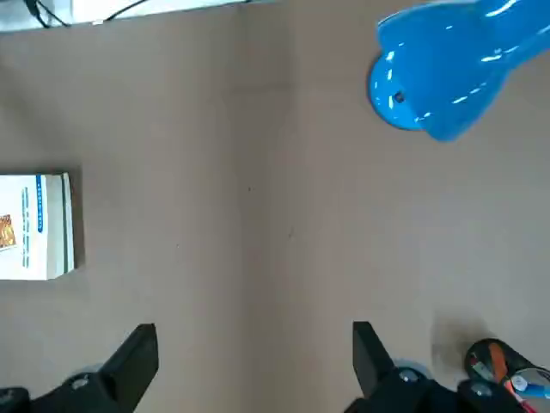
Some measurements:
The blue desk lamp at x=447, y=74 sits 21.2 cm from the gripper's fingertips.
